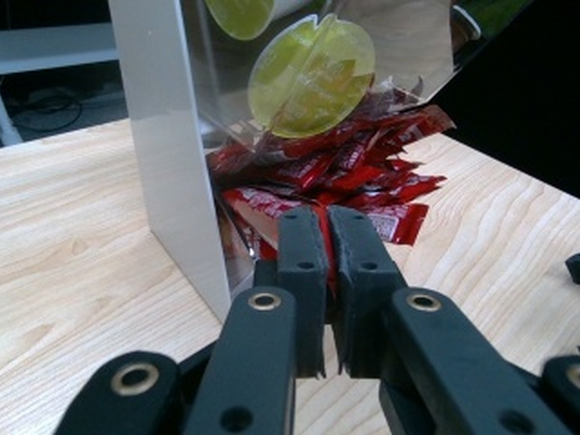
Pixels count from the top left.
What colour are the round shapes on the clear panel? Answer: Yellow-green
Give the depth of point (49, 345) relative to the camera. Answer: 0.23 meters.
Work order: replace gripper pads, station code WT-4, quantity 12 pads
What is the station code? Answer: WT-4
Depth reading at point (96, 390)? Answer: 0.05 meters.
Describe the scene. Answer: A dark gripper with two jaws closed together reaches toward a pile of shiny red packets on a light wood-grain surface. The packets spill from an upright container with a white side panel and a clear front bearing yellow-green round shapes. The background is mostly dark, with a pale horizontal surface and some cables at the upper left.
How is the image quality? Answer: Slightly soft and grainy
